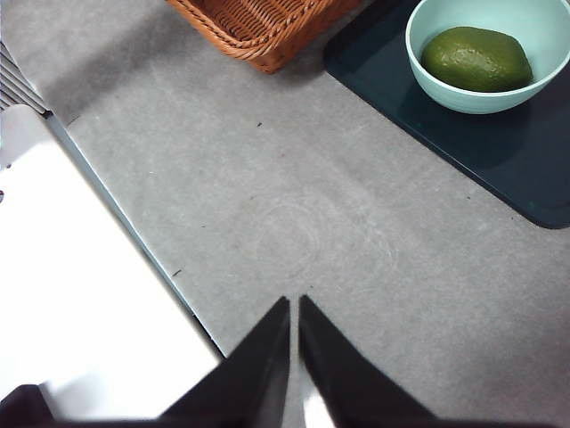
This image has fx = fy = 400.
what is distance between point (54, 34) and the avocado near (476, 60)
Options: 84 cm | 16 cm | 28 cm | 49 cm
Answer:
49 cm
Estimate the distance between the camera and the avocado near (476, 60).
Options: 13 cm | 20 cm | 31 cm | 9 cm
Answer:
31 cm
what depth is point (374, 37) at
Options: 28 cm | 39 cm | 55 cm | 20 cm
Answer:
39 cm
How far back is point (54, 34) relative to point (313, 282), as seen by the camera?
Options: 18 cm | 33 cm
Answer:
18 cm
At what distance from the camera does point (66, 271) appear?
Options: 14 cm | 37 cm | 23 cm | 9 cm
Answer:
37 cm
